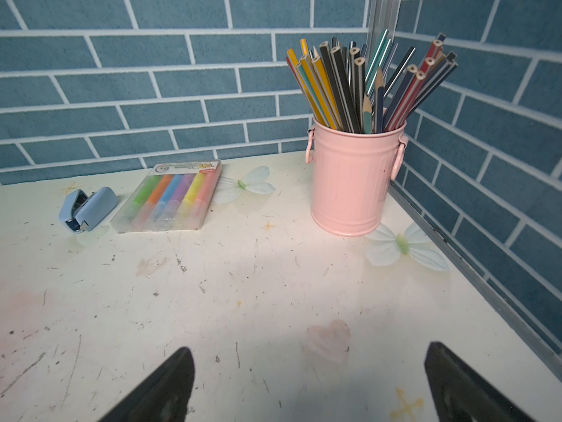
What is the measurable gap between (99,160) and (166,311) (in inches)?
13.90

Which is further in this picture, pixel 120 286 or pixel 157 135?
pixel 157 135

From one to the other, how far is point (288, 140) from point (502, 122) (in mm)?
344

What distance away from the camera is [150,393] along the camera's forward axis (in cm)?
7.3

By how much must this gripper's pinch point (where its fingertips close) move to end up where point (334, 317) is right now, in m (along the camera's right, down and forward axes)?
(0.039, 0.035, 0.114)

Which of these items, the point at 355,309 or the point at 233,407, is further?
the point at 355,309

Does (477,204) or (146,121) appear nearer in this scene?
(477,204)

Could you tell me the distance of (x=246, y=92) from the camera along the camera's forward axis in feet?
1.414

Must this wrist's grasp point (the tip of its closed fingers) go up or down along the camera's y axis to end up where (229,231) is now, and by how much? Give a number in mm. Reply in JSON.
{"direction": "up", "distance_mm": 29}

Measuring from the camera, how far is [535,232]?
8.20 inches

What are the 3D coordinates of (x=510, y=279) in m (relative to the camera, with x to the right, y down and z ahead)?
(0.259, 0.071, 0.237)

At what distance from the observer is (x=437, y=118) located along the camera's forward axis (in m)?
0.314

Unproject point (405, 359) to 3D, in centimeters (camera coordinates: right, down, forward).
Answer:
(9.8, 11.0, 17.4)

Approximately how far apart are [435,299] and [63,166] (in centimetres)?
58.7

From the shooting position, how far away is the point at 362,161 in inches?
8.81

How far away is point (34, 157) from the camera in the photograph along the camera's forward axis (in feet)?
1.437

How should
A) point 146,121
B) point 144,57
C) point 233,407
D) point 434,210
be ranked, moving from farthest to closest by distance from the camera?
point 146,121
point 144,57
point 434,210
point 233,407

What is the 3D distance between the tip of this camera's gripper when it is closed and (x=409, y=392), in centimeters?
12.6

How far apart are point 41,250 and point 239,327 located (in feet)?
0.837

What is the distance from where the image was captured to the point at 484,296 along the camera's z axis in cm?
20.7

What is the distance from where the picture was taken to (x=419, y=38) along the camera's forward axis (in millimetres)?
329

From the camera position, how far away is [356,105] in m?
0.196

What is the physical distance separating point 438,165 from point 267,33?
1.064 ft

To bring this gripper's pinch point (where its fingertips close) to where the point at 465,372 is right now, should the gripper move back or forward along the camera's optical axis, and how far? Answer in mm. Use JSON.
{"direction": "back", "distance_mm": 24}

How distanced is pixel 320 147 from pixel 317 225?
0.098 m

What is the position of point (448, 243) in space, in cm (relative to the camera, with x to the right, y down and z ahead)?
(24.3, 4.4, 31.8)

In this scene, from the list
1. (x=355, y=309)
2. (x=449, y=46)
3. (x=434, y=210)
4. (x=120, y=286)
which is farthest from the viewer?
(x=434, y=210)
